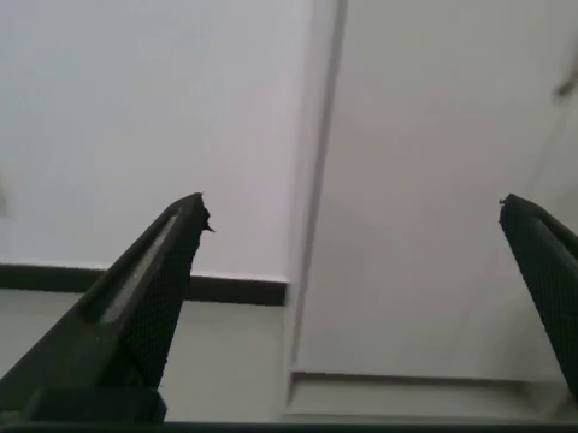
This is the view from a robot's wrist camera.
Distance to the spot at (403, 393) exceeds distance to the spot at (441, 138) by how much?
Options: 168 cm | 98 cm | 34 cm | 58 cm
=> 34 cm
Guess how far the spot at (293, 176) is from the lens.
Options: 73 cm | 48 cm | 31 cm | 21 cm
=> 73 cm
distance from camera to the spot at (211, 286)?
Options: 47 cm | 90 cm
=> 90 cm
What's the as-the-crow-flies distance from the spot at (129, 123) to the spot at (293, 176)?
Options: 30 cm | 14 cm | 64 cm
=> 30 cm
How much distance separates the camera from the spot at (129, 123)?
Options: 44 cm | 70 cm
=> 70 cm
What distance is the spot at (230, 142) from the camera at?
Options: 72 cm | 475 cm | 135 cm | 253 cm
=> 72 cm
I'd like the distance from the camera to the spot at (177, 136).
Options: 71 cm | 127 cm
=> 71 cm
